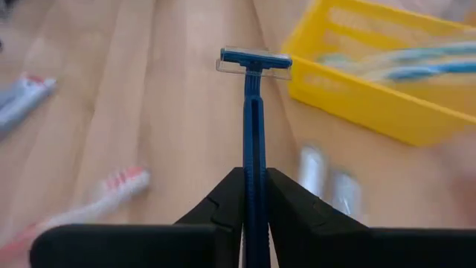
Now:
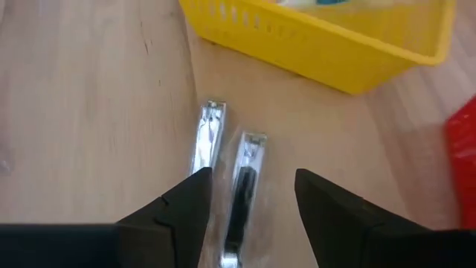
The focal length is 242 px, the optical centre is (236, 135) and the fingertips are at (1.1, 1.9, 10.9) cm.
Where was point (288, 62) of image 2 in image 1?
[362, 118]
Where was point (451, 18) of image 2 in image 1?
out of view
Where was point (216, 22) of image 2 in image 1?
[308, 87]
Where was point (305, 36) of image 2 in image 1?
[383, 101]
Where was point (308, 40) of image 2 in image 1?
[385, 105]
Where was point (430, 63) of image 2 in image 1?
out of view
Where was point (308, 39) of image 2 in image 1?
[385, 104]
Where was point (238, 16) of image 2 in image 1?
[329, 84]
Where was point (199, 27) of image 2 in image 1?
[293, 90]
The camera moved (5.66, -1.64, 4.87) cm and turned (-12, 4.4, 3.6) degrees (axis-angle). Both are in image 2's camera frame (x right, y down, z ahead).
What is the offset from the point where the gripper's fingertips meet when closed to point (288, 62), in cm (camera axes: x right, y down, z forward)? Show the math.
Match in image 1: (362, 118)
Lens distortion: small
Without the rotation = (362, 118) rotated by (12, -4.4, -3.6) degrees = (341, 60)
Shift in x = 341 - 288 = 53 px
Pixels from centre = 341 - 236 = 105 px
Depth = (focal length * move right - pixels from centre * move ahead) / shift = (242 * 5.66 - 105 * 4.87) / 53 = (1369.72 - 511.35) / 53 = 858.37 / 53 = 16.2 cm
Right of the camera = (x - centre x) * depth / focal length = (288 - 236) * 16.2 / 242 = 3.5 cm
Down from the camera = (y - centre y) * depth / focal length = (62 - 135) * 16.2 / 242 = -4.9 cm
Offset = (right, down, depth) - fingertips = (3.5, -4.9, 16.2) - (1.1, 1.9, 10.9) = (2.4, -6.8, 5.3) cm
Between the fingers? no
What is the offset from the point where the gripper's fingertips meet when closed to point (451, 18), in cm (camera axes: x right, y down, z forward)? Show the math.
Match in image 1: out of view, so can't triangulate
Estimated depth ~ 11.7 cm
Right of the camera = (x - centre x) * depth / focal length = (451 - 236) * 11.7 / 242 = 10.4 cm
Down from the camera = (y - centre y) * depth / focal length = (18 - 135) * 11.7 / 242 = -5.7 cm
Offset = (right, down, depth) - fingertips = (10.4, -5.7, 11.7) - (1.1, 1.9, 10.9) = (9.3, -7.6, 0.8) cm
Between the fingers? no
